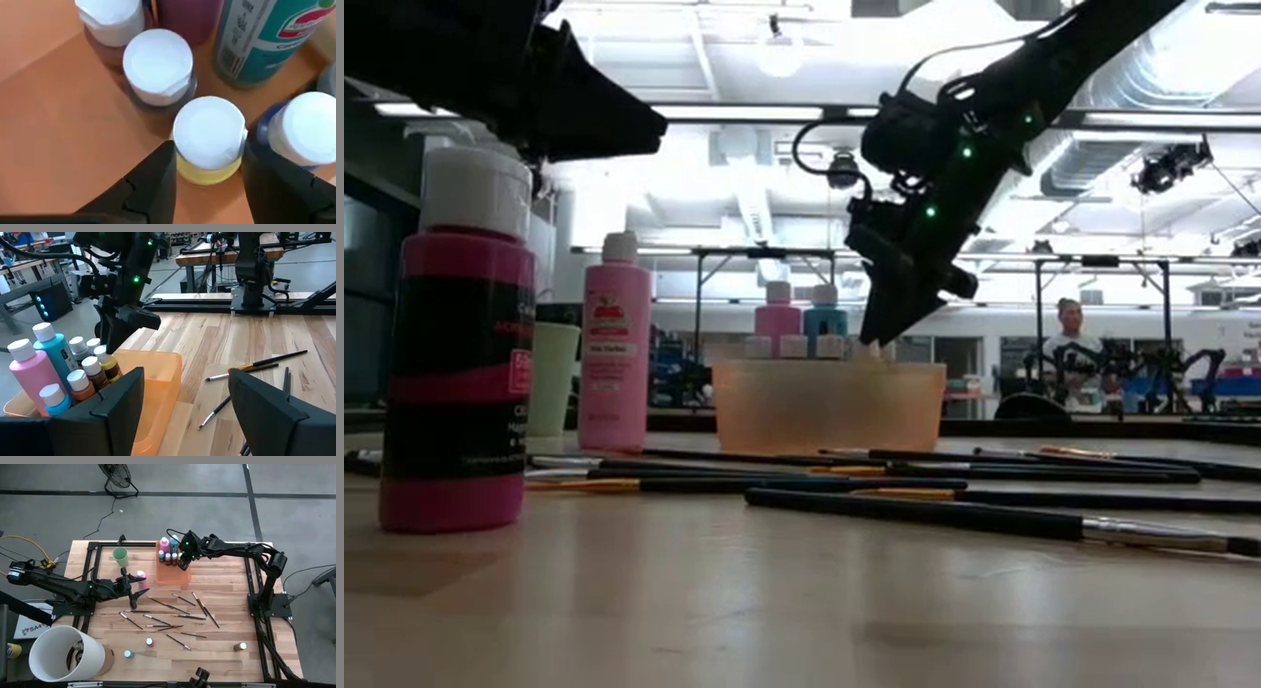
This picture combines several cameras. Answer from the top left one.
Query: The brown bottle seen at (157, 64) from the blue bottle seen at (311, 126), distance (mm)?
Result: around 61 mm
Query: Jaw opening for the small yellow-paint bottle seen at (209, 133) (mm)?
Result: around 25 mm
Query: Quick check: how far is the tall teal bottle seen at (287, 0) from the small yellow-paint bottle seen at (209, 133) (mm)?
Result: around 56 mm
